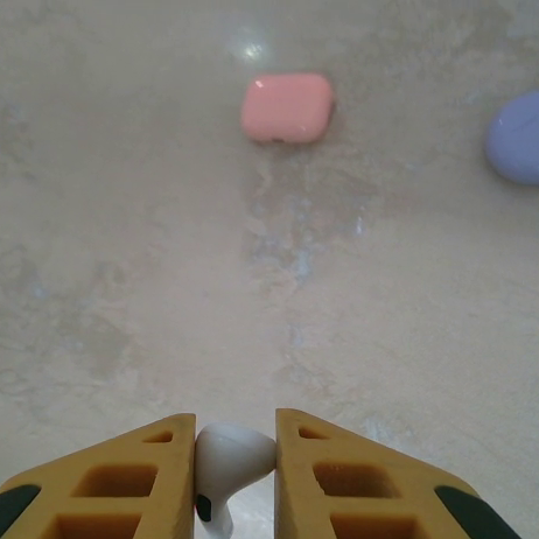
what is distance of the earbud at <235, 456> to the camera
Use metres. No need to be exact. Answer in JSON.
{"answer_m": 0.09}

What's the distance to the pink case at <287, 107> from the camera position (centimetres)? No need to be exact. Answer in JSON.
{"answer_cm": 29}

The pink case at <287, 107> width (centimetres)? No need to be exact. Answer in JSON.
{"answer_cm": 6}

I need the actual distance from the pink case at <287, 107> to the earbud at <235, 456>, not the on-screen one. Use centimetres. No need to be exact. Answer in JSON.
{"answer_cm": 25}

